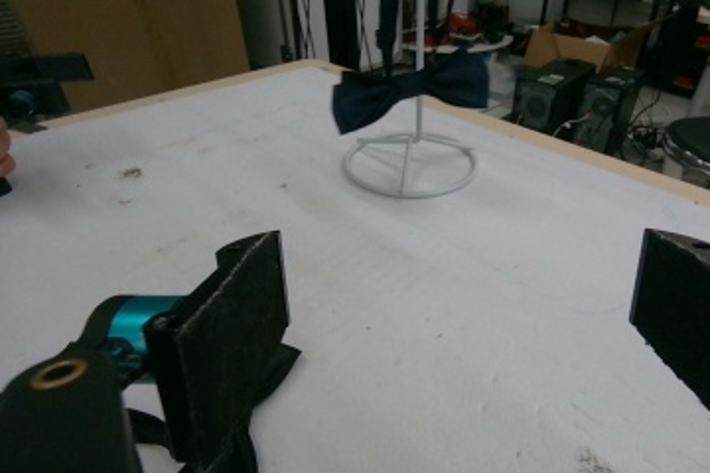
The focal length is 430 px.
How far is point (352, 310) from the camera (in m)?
0.28
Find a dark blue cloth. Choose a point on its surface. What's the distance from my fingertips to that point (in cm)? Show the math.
Where the fingertips would meet: pixel (447, 260), depth ≈ 11.2 cm
Dark blue cloth: pixel (452, 79), depth ≈ 31.4 cm
Ahead = object depth − fingertip depth = 31.4 − 11.2 = 20.2 cm
Right of the fingertips ≈ 2.0 cm
Down from the fingertips ≈ -12.1 cm
Straight-line distance = √(ahead² + right² + down²) = √(20.2² + 2.0² + (-12.1)²) = 23.6 cm
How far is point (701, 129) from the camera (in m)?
1.09
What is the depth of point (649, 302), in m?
0.10
